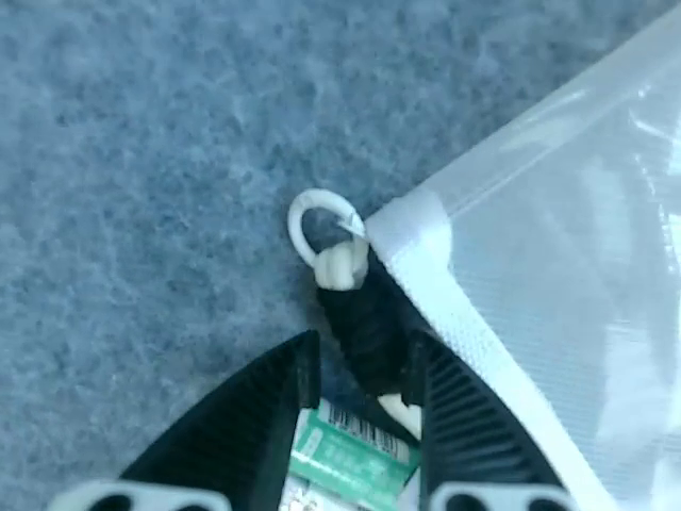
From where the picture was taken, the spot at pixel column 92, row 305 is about 12.6 cm away.
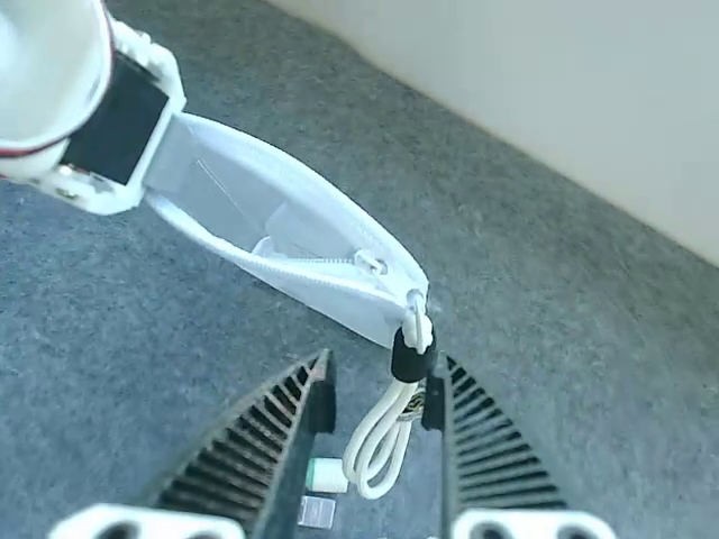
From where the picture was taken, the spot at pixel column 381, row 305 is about 19.4 cm away.
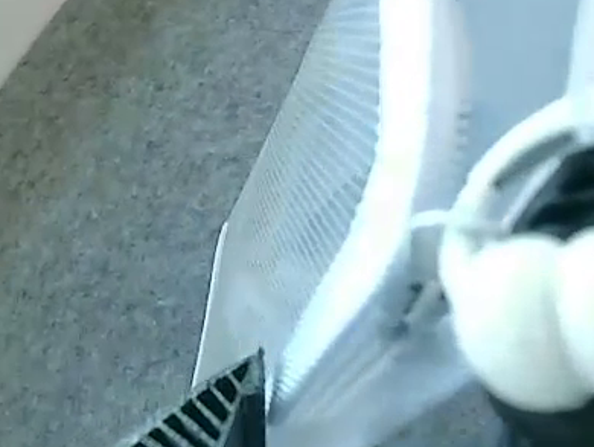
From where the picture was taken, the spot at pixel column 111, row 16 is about 48.1 cm away.
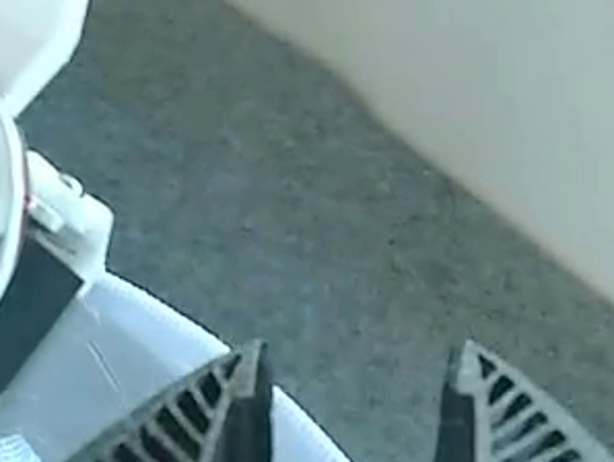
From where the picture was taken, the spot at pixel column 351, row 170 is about 52.0 cm away.
